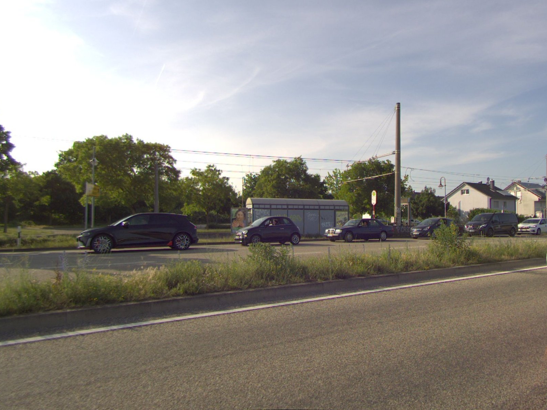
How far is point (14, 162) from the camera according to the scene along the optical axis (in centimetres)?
1654

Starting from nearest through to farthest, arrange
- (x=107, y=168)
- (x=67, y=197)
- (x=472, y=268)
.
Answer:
(x=472, y=268) → (x=107, y=168) → (x=67, y=197)

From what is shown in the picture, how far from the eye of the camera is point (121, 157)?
106ft

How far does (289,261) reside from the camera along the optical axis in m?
7.15

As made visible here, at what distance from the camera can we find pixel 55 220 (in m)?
59.8

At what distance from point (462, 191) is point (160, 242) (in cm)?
7701

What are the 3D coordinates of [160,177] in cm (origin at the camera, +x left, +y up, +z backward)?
(1329, 312, -4048)

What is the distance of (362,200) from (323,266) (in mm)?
40382

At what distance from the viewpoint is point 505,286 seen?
650 centimetres

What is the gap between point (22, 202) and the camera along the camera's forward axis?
53942 millimetres

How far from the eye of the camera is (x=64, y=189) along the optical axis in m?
55.9

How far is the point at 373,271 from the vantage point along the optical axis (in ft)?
23.5

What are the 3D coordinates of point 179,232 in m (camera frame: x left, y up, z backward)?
(4.01, -1.13, -14.65)

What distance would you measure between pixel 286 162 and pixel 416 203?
1160 inches

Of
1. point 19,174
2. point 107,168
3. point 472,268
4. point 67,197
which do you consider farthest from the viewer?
point 67,197

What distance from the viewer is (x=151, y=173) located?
1387 inches

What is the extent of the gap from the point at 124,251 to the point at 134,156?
2310 centimetres

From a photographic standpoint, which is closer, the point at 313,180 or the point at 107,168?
the point at 107,168

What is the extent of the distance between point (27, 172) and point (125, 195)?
44.1 feet

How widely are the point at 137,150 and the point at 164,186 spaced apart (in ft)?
18.0

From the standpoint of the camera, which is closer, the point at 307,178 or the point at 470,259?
the point at 470,259

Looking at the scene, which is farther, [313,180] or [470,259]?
[313,180]

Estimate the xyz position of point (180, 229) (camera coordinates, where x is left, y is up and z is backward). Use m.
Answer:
(4.03, -1.00, -14.82)
